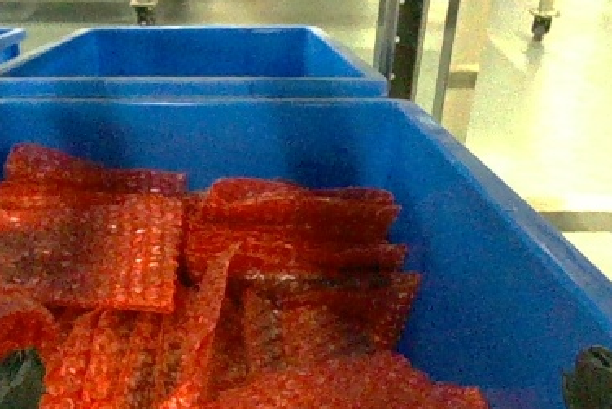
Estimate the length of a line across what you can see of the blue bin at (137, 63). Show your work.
Real size ≈ 34.6 cm
Edges: (8, 63), (362, 63)
Apparent size = 362 - 8 = 354 px
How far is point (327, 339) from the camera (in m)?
0.391
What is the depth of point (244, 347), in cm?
36.8
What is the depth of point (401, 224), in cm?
45.9
